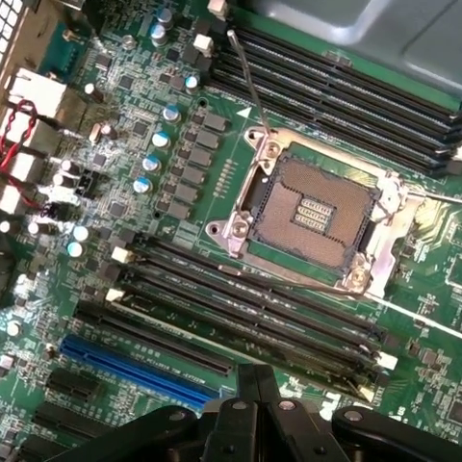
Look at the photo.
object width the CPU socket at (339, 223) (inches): 3.4
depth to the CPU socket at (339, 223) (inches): 8.2
